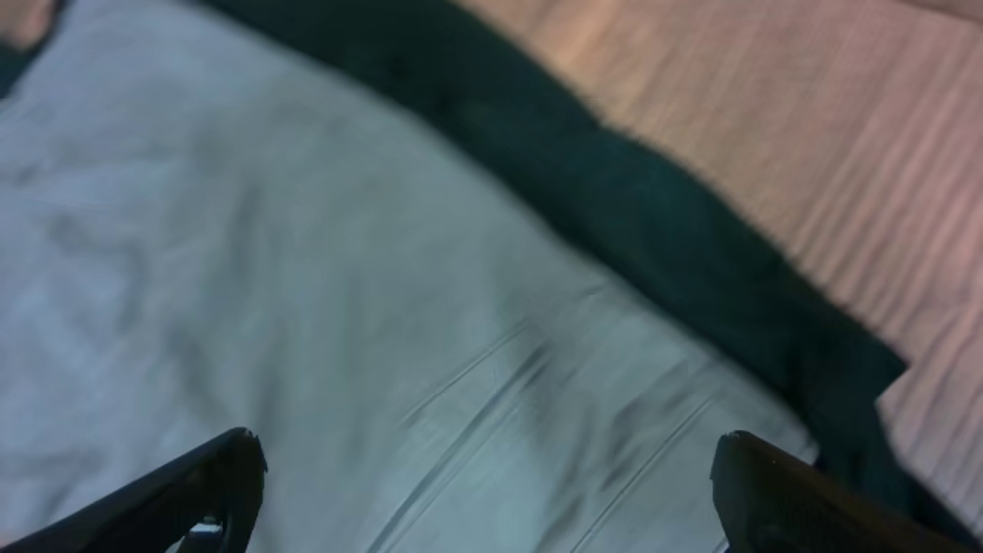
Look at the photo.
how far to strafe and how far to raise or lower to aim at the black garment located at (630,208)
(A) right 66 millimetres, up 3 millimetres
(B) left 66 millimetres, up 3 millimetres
A

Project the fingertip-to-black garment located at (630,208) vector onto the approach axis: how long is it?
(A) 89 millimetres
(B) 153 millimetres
B

